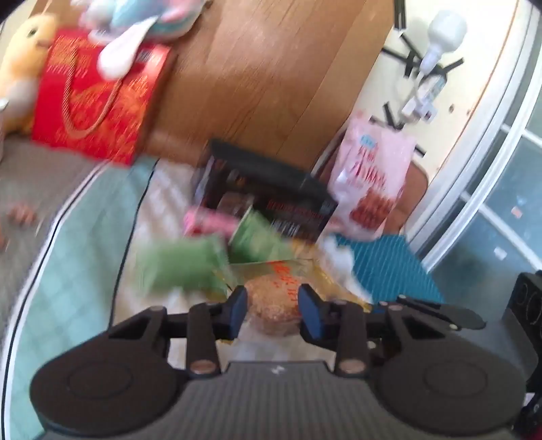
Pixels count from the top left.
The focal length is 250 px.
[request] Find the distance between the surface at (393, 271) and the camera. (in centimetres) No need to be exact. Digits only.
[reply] 47
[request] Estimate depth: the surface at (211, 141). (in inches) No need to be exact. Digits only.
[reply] 14
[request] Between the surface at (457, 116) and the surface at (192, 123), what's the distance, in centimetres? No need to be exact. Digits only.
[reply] 74
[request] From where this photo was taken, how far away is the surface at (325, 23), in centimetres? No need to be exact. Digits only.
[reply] 35
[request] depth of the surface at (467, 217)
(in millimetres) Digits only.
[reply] 565
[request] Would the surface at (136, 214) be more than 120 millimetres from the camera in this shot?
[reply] yes
